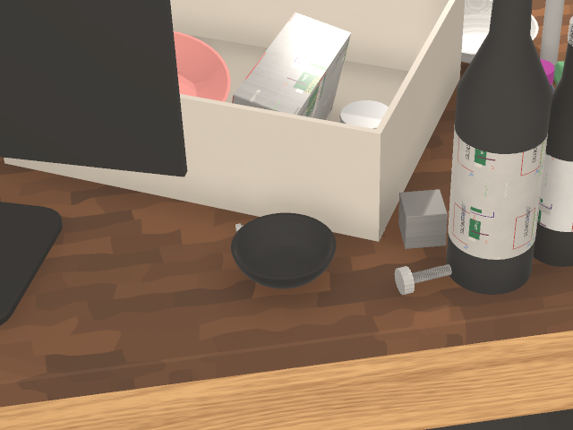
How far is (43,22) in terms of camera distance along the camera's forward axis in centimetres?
93.8

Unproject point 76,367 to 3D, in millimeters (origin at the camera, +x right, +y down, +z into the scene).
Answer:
(-174, 127, 1016)

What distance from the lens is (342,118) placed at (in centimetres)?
124.7

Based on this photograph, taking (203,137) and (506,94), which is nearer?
(506,94)

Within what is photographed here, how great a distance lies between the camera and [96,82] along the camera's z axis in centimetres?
96.2

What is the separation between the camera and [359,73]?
1.364 m

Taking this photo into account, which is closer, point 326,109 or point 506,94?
point 506,94

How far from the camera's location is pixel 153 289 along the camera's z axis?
3.576ft

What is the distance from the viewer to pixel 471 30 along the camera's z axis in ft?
4.677

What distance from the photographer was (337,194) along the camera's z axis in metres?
1.118

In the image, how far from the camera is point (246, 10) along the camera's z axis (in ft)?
4.571

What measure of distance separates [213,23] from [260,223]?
0.385 metres

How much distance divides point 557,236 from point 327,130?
22.3 cm

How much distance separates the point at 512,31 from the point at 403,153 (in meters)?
0.245

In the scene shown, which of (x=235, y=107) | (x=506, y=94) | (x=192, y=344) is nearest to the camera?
(x=506, y=94)

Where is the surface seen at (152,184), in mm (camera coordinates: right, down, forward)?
(-131, -29, 1195)

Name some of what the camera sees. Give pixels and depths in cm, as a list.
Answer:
- cube (423, 219): 110.3 cm

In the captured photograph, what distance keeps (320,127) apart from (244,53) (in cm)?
35.3
